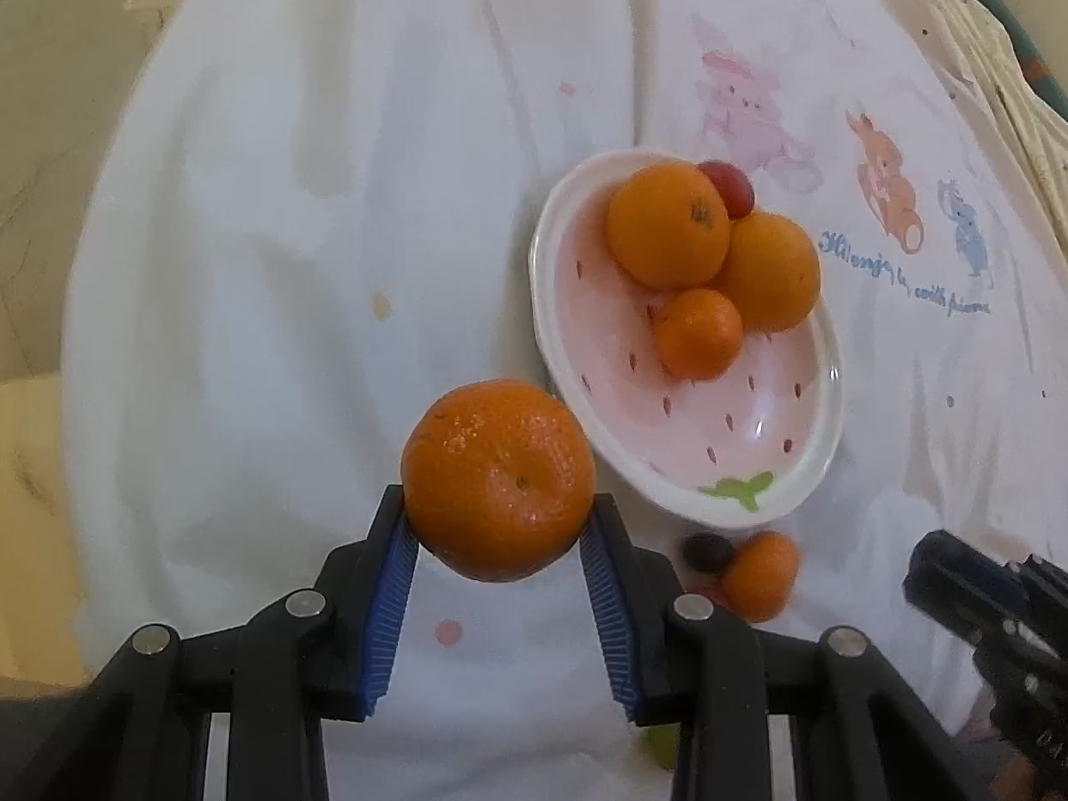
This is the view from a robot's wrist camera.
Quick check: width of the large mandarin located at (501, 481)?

About 41 mm.

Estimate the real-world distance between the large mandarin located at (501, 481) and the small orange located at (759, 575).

About 171 mm.

